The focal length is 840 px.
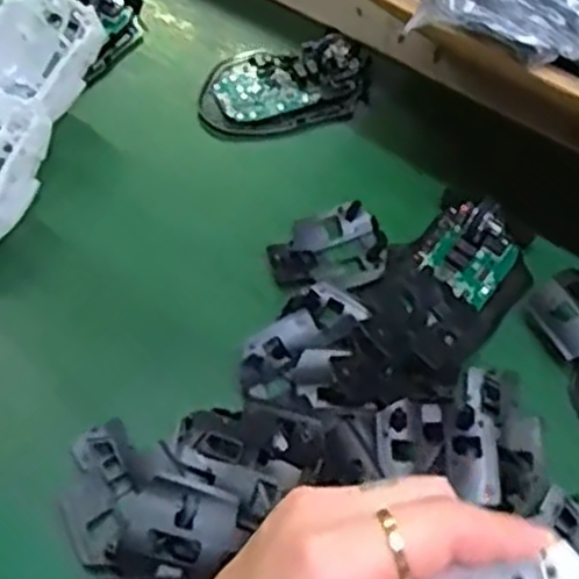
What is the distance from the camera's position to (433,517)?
0.285m

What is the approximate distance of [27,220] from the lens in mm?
497

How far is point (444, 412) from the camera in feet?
1.330

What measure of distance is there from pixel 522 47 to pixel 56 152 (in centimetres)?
29.1

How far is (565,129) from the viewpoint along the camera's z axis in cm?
54.2

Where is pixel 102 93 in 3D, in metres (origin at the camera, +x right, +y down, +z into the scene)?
(-0.124, -0.131, 0.552)

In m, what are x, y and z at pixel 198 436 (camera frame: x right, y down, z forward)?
(-0.042, 0.067, 0.414)

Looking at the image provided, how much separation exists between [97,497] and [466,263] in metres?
0.224

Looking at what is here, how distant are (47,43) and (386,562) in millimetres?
399

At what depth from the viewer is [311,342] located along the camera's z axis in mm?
443

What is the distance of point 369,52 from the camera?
0.552 m

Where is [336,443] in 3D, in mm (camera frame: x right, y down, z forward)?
(22, 68, 399)

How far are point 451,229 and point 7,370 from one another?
0.258 m

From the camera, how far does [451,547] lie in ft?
0.933

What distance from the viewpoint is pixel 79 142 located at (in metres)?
0.525

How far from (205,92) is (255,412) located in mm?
229

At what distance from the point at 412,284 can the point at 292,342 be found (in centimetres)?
7.1

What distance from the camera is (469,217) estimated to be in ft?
1.546
